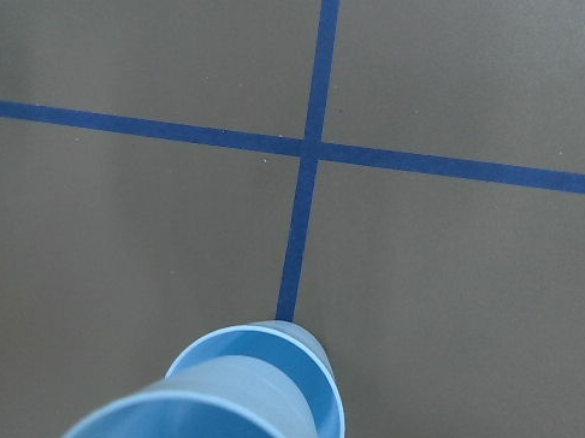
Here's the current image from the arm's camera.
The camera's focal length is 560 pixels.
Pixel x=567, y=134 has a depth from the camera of 29 cm.
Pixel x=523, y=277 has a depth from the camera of 29 cm.
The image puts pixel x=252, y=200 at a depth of 31 cm.
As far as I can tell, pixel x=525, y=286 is 29 cm from the camera.
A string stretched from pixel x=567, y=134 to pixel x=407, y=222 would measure 9 cm.
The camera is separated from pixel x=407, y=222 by 30 cm.
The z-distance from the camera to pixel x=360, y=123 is 30 cm.
